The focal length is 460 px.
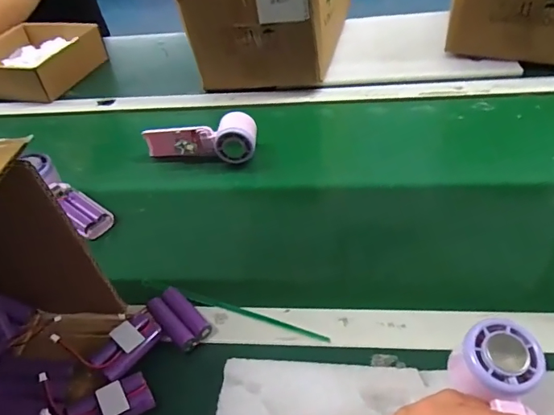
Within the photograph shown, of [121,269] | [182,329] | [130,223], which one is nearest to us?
[182,329]

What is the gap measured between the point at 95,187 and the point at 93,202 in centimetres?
5.0

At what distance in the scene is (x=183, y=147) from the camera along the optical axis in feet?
2.188

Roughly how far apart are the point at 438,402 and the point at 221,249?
0.327 m

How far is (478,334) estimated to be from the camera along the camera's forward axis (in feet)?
1.170

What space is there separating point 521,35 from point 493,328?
1.870 feet

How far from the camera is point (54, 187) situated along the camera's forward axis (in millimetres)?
607

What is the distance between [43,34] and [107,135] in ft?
1.352

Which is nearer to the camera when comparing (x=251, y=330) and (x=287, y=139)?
(x=251, y=330)

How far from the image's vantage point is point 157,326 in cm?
46.0

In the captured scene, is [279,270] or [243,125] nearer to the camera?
[279,270]

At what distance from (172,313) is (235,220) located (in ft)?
0.570

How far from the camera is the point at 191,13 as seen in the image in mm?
731

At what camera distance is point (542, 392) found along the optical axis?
1.228 ft

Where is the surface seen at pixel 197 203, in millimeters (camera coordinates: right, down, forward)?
(-105, -5, 614)

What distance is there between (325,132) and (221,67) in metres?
0.216

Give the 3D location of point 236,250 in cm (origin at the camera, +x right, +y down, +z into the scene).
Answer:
(-5.1, 5.4, 58.3)

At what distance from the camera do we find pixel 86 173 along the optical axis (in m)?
0.689

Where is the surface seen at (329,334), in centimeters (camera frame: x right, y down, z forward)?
(5.1, 12.3, 44.5)

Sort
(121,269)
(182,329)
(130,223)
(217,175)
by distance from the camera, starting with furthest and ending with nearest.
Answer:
(217,175) → (130,223) → (121,269) → (182,329)

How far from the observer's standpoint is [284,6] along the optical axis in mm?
699

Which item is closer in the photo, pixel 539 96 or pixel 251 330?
pixel 251 330

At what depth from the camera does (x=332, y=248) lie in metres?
0.630
